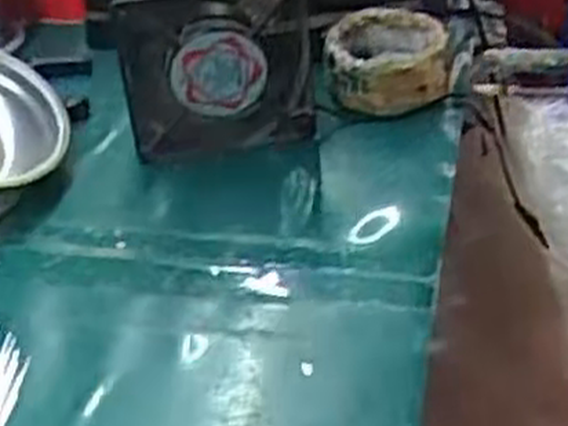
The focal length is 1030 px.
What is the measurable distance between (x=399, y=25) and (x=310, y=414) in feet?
1.130

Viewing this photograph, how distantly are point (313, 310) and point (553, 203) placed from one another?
349 millimetres

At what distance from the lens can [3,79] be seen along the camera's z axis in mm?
688

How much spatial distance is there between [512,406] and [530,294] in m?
0.103

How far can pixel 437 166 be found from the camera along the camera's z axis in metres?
0.668

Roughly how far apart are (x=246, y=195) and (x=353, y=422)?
197mm

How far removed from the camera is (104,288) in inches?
23.39

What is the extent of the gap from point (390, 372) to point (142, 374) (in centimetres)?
12.9

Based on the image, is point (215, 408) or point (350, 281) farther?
point (350, 281)

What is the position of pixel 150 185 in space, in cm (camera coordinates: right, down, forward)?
(-8.5, -1.8, 66.4)

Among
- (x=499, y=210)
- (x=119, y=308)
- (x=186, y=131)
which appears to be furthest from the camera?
(x=499, y=210)

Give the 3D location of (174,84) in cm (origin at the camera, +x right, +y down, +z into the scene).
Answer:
(-7.0, -8.2, 65.9)

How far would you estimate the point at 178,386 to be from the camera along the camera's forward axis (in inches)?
20.97

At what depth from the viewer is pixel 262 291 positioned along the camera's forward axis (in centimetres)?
58.2

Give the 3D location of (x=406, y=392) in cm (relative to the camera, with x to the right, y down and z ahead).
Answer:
(6.2, 9.1, 52.3)

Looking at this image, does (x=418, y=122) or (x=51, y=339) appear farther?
(x=418, y=122)

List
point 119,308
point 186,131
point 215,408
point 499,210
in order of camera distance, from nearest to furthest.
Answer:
point 215,408 → point 119,308 → point 186,131 → point 499,210

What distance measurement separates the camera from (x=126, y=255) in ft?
2.014

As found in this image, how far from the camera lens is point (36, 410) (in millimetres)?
529

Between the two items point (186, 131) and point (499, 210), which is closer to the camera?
point (186, 131)

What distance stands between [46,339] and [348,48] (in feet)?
1.031

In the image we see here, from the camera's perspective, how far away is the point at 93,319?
1.890 ft

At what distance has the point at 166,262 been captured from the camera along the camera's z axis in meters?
0.605
